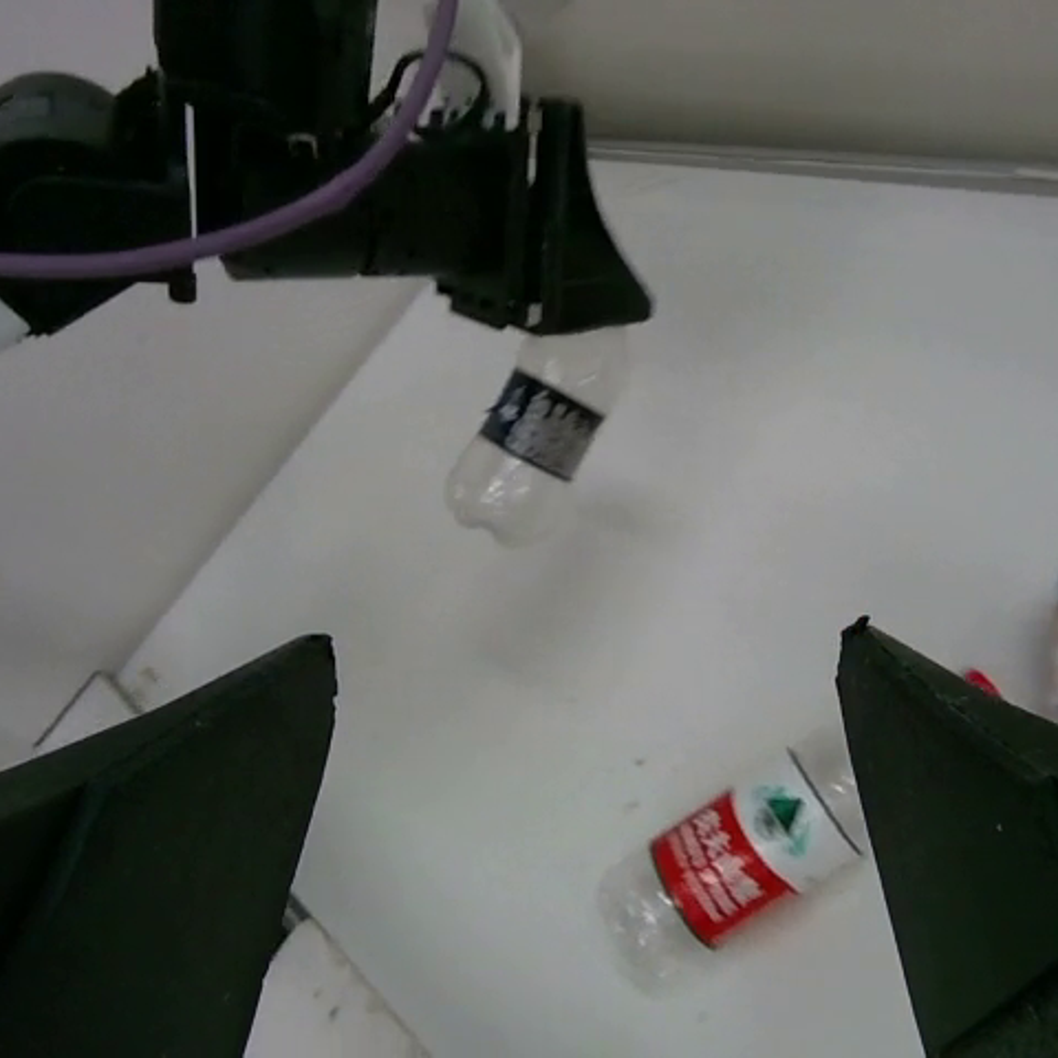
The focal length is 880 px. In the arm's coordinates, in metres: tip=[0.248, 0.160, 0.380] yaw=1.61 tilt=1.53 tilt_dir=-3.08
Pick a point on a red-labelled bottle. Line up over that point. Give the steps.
Red-labelled bottle: pixel (757, 847)
Going straight down, the gripper lands at: (930, 992)
Offset right in the picture ≈ -0.059 m
Offset up in the picture ≈ 0.058 m
Picture right, in the arm's axes = (cos(yaw), sin(yaw)) = (cos(1.61), sin(1.61)) = (-0.039, 0.999)
Picture up, in the arm's axes = (-sin(yaw), cos(yaw)) = (-0.999, -0.039)
Move = offset right · picture right + offset up · picture up = -0.059 · (-0.039, 0.999) + 0.058 · (-0.999, -0.039) = (-0.056, -0.061) m
Target = tip + move = (0.248, 0.160) + (-0.056, -0.061) = (0.192, 0.099) m
Length of the move = √((-0.056)² + (-0.061)²) = 0.083 m
Lined up before the move (within 0.02 m)? 0.083 ≥ 0.02, so no
